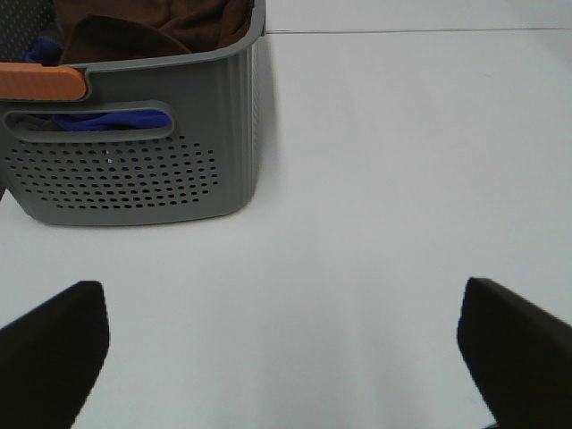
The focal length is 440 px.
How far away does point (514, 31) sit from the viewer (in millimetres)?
717

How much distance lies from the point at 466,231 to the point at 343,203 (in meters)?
0.125

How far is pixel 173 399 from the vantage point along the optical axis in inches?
13.37

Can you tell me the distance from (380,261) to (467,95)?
0.309 meters

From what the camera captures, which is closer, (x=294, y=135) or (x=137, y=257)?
(x=137, y=257)

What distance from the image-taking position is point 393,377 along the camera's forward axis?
13.85 inches

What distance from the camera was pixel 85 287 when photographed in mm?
109

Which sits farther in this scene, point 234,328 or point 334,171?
point 334,171

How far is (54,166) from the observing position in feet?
1.210

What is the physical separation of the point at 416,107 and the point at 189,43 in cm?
30.2

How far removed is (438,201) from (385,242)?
0.276 feet

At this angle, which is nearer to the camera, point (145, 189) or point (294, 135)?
point (145, 189)

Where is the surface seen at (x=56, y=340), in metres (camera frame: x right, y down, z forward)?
(-0.048, 0.031, 0.095)

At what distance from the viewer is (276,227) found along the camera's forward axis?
0.448 meters

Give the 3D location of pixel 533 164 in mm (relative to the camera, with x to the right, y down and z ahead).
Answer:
(287, -35, 514)

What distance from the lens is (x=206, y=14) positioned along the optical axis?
1.797 feet

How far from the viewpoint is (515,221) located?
0.458 meters

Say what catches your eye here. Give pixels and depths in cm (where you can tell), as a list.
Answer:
- grey perforated basket [135,179]: 38.5 cm
- dark brown towel [151,26]
